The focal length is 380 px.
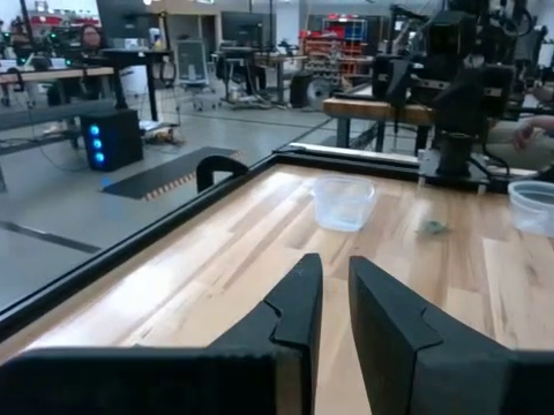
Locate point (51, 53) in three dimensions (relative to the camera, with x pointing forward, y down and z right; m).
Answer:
(3.198, -1.268, -1.848)

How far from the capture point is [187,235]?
1.739ft

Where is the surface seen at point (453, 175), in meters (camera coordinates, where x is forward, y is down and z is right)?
(0.683, -0.060, 0.333)

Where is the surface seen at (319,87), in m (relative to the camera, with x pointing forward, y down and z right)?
(5.411, -1.755, 0.619)

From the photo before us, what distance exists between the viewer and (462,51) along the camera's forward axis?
46.8cm

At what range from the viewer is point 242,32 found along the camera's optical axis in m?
5.38

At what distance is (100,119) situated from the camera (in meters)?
3.32

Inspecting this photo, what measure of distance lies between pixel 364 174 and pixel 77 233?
86.61 inches

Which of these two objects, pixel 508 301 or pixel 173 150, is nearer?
pixel 508 301

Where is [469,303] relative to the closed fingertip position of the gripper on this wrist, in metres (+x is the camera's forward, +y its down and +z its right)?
(0.268, 0.081, 0.184)

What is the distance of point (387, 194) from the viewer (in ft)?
2.19

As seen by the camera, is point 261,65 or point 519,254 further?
point 261,65

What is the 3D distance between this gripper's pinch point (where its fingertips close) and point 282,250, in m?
0.38

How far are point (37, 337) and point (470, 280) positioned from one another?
0.45m

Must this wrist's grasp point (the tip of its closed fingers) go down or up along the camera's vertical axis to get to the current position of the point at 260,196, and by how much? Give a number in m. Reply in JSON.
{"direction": "up", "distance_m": 0.039}

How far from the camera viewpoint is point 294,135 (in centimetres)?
440.7

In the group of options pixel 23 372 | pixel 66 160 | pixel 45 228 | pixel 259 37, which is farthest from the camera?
pixel 259 37

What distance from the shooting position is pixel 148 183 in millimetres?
3216

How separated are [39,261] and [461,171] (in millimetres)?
2225

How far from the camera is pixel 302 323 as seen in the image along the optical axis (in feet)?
0.22

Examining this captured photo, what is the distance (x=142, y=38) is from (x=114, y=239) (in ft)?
7.87

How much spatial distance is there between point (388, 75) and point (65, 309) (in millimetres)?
492

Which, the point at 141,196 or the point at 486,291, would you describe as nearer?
the point at 486,291

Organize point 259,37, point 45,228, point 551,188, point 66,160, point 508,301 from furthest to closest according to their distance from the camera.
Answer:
1. point 259,37
2. point 66,160
3. point 45,228
4. point 551,188
5. point 508,301

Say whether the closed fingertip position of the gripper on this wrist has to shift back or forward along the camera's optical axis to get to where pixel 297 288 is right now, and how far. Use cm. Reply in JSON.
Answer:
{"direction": "back", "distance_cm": 2.6}

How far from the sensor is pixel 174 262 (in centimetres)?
46.6

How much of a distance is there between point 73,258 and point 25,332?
6.614ft
